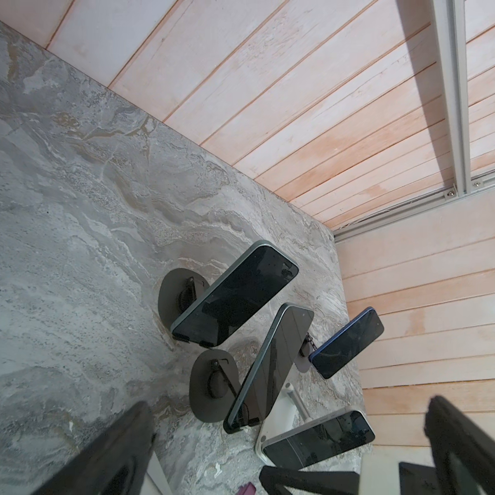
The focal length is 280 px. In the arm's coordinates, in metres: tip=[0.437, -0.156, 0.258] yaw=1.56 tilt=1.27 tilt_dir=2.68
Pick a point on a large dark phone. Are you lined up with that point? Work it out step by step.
Large dark phone: at (364, 328)
Going straight down, the gripper lands at: (27, 435)
Offset right in the picture ≈ 0.403 m
Offset up in the picture ≈ 0.162 m
Picture right, in the arm's axes = (cos(yaw), sin(yaw)) = (cos(1.56), sin(1.56)) = (0.011, 1.000)
Picture up, in the arm's axes = (-sin(yaw), cos(yaw)) = (-1.000, 0.011)
Move = offset right × picture right + offset up × picture up = 0.403 × (0.011, 1.000) + 0.162 × (-1.000, 0.011) = (-0.158, 0.405) m
New position = tip + move = (0.437, -0.156) + (-0.158, 0.405) = (0.279, 0.249) m
Distance to move = √((-0.158)² + 0.405²) = 0.435 m
Lined up (within 0.02 m)? 0.435 ≥ 0.02, so no
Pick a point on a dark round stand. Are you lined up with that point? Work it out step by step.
Dark round stand: at (182, 287)
Going straight down, the gripper lands at: (27, 435)
Offset right in the picture ≈ 0.099 m
Offset up in the picture ≈ 0.156 m
Picture right, in the arm's axes = (cos(yaw), sin(yaw)) = (cos(1.56), sin(1.56)) = (0.011, 1.000)
Picture up, in the arm's axes = (-sin(yaw), cos(yaw)) = (-1.000, 0.011)
Move = offset right × picture right + offset up × picture up = 0.099 × (0.011, 1.000) + 0.156 × (-1.000, 0.011) = (-0.155, 0.101) m
New position = tip + move = (0.437, -0.156) + (-0.155, 0.101) = (0.282, -0.055) m
Distance to move = √((-0.155)² + 0.101²) = 0.185 m
Lined up (within 0.02 m)? 0.185 ≥ 0.02, so no
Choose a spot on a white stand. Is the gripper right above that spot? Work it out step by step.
White stand: at (279, 421)
Going straight down, the gripper lands at: (27, 435)
Offset right in the picture ≈ 0.324 m
Offset up in the picture ≈ 0.024 m
Picture right, in the arm's axes = (cos(yaw), sin(yaw)) = (cos(1.56), sin(1.56)) = (0.011, 1.000)
Picture up, in the arm's axes = (-sin(yaw), cos(yaw)) = (-1.000, 0.011)
Move = offset right × picture right + offset up × picture up = 0.324 × (0.011, 1.000) + 0.024 × (-1.000, 0.011) = (-0.020, 0.324) m
New position = tip + move = (0.437, -0.156) + (-0.020, 0.324) = (0.417, 0.168) m
Distance to move = √((-0.020)² + 0.324²) = 0.325 m
Lined up (within 0.02 m)? 0.325 ≥ 0.02, so no
